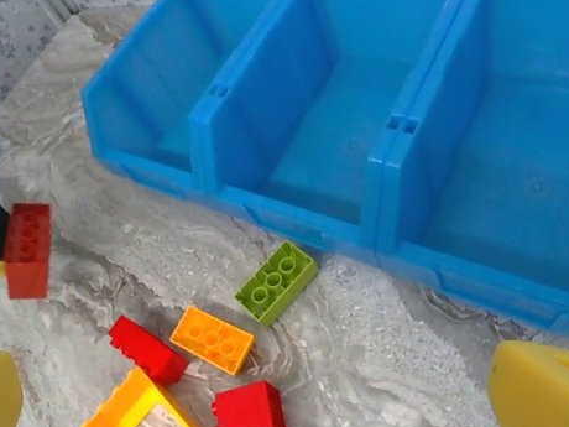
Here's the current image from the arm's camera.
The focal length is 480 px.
1. For a 1.7 centimetres opening, is the long green brick seen at 290,270 narrow enough?
No.
2. How much length does the long green brick seen at 290,270 have?
6.4 centimetres.
